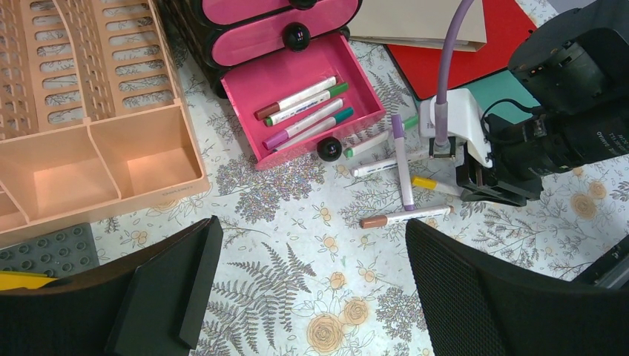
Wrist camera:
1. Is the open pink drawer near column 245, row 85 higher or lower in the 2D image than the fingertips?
Higher.
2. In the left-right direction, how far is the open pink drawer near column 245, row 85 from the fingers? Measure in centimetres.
8.8 cm left.
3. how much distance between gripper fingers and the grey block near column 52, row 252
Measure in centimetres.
31.8 cm.
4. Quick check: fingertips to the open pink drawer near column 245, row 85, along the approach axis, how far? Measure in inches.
10.7 in.
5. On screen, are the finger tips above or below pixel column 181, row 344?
Above.
